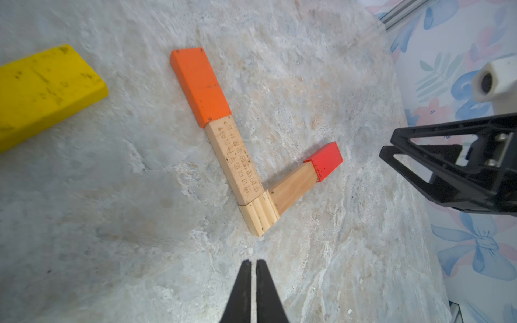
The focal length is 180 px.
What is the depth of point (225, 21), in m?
0.199
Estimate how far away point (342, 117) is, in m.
0.302
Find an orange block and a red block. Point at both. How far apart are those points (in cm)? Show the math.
Orange block: pixel (189, 61), depth ≈ 15.3 cm
Red block: pixel (327, 158), depth ≈ 23.7 cm
Offset across the image ≈ 16.8 cm
Depth offset = 23.7 - 15.3 = 8.4 cm
Straight-line distance = sqrt(offset across the image^2 + depth offset^2) = sqrt(16.8^2 + 8.4^2) = 18.8 cm
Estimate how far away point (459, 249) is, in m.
0.450
